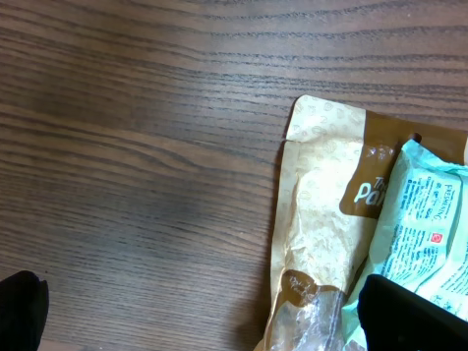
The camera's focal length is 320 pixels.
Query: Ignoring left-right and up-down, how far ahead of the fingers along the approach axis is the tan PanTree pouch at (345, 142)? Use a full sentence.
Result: The fingertips would draw even with the tan PanTree pouch at (345, 142) after a forward move of 10.7 centimetres.
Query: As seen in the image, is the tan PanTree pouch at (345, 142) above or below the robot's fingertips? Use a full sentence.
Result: The tan PanTree pouch at (345, 142) appears above the robot's fingertips in the image.
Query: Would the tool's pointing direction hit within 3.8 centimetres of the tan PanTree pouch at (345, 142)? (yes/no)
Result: No.
